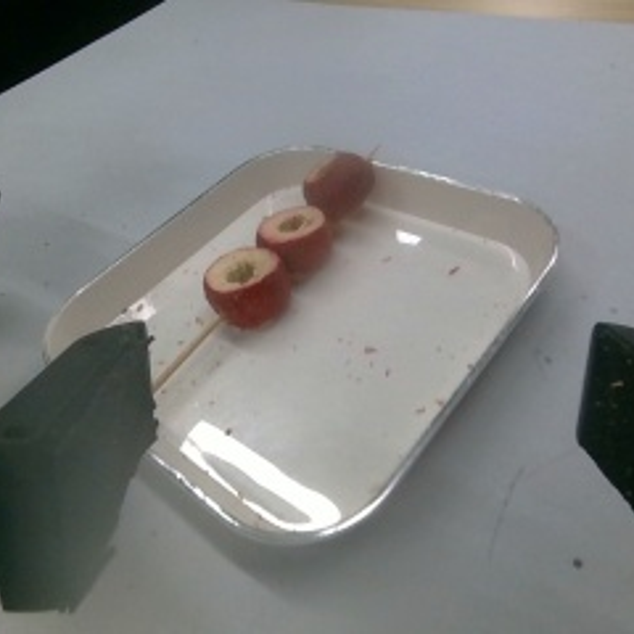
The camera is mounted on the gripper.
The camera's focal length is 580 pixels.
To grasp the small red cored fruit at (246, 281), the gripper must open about 0.030m.
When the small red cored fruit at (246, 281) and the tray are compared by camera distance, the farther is the small red cored fruit.
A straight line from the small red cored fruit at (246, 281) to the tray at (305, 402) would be 0.055m long.
